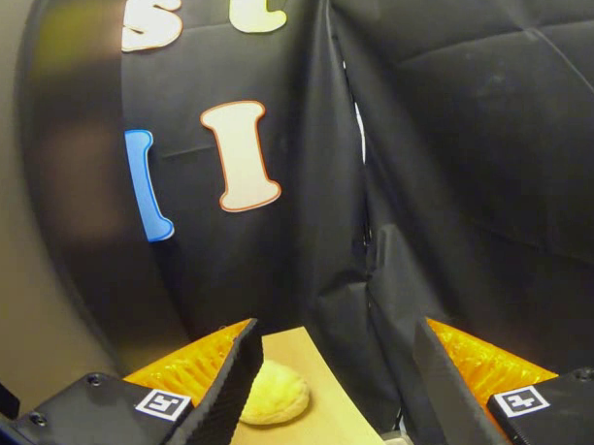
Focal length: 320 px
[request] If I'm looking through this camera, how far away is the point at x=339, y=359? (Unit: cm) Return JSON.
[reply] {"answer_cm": 95.8}
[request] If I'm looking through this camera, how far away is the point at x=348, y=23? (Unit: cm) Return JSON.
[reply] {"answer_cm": 67.9}
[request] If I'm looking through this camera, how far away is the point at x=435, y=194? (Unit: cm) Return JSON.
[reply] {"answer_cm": 61.0}
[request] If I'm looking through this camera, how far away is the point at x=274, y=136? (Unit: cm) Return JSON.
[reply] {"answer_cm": 82.1}
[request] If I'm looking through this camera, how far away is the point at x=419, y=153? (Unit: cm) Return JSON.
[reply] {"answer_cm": 61.8}
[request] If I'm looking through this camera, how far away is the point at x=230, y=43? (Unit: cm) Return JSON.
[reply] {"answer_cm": 72.1}
